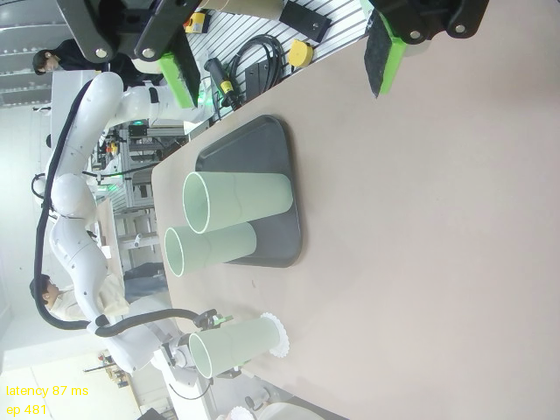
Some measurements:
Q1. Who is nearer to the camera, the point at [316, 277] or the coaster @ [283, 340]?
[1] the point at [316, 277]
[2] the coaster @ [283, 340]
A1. 1

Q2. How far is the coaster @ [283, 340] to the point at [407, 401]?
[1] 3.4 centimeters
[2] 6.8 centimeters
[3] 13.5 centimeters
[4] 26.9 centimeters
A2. 4

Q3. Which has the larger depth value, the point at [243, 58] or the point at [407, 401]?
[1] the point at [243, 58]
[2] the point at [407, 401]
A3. 1

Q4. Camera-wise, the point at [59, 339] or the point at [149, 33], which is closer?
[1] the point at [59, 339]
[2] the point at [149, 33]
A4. 2

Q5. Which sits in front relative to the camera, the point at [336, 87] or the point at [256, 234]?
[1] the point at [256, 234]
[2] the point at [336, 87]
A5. 2

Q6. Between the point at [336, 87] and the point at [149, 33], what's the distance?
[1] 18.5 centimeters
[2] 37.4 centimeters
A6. 2

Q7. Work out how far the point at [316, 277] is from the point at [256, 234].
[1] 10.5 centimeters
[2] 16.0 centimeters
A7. 2

